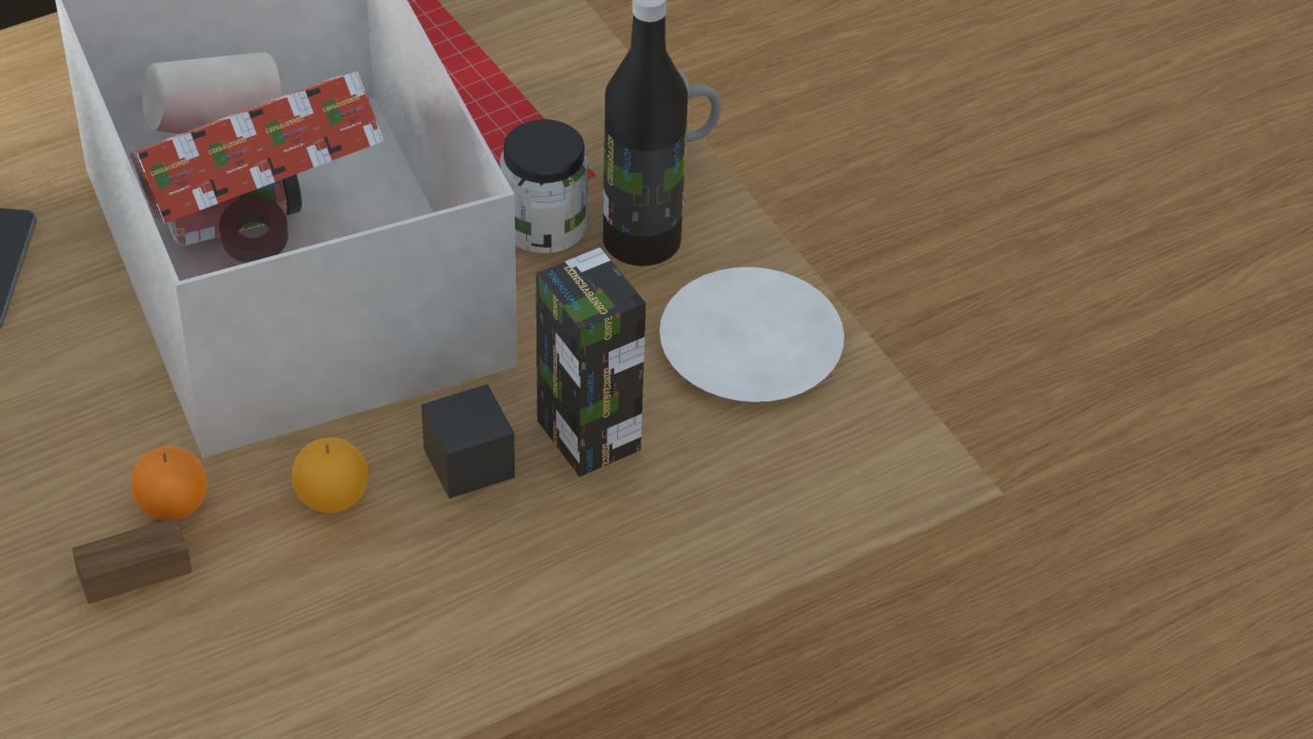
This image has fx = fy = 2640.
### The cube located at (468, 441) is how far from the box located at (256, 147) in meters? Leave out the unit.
0.31

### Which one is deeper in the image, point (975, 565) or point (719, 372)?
point (975, 565)

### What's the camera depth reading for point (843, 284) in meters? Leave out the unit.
3.45

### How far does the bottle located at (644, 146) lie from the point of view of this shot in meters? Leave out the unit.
2.42

